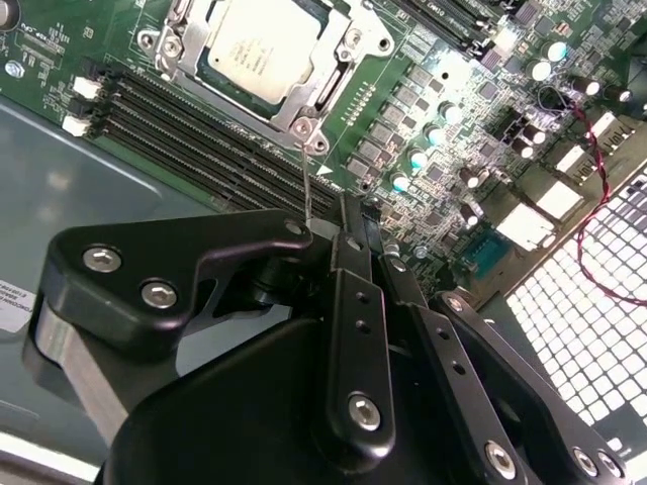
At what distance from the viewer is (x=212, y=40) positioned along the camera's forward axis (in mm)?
177

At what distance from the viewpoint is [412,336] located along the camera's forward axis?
0.094 meters

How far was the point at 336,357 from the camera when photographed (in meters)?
0.072

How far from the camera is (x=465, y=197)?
21.6 cm

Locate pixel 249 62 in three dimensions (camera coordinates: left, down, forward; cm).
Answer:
(3.3, -8.1, 18.0)

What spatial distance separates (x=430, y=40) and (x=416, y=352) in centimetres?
14.9

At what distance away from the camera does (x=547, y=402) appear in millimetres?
90

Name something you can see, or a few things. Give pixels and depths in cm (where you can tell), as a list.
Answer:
- thin wire locking lever (305, 172)
- cpu cover (332, 82): 18.6 cm
- red wire (596, 152)

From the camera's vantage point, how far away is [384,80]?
0.620ft

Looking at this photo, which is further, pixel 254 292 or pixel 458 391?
pixel 254 292

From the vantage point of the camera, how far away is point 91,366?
65mm

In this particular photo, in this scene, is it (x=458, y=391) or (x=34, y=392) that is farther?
(x=34, y=392)

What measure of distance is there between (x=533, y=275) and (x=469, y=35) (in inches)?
4.53

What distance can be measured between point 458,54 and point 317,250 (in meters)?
0.128

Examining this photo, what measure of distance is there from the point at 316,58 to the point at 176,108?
74mm

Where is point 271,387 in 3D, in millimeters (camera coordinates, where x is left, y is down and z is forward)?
(9, 26, 69)

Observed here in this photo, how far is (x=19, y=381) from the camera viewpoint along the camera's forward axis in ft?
0.354

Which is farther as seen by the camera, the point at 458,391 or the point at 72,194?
the point at 72,194
